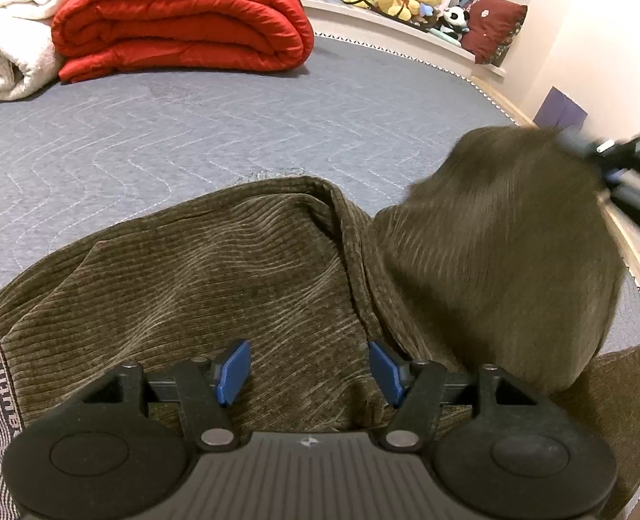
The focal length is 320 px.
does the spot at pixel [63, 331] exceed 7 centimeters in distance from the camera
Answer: yes
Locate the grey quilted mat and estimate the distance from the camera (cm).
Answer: [193, 128], 39.8 centimeters
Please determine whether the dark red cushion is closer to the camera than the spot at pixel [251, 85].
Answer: no
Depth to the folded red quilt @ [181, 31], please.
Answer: The folded red quilt @ [181, 31] sits about 44.9 centimeters away.
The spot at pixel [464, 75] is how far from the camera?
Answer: The camera is 112.6 centimeters from the spot at pixel [464, 75].
